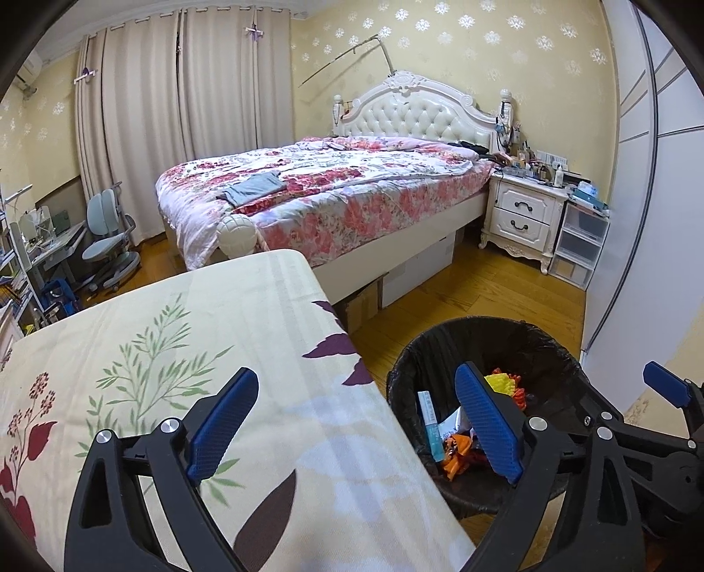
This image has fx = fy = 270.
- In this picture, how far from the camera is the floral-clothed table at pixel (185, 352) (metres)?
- 0.23 m
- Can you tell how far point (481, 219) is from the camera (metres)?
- 1.76 m
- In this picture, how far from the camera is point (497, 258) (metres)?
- 1.65 m
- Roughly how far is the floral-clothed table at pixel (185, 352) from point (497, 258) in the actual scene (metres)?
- 1.86 m
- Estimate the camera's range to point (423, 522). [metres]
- 0.12 m
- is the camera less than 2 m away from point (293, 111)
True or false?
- false
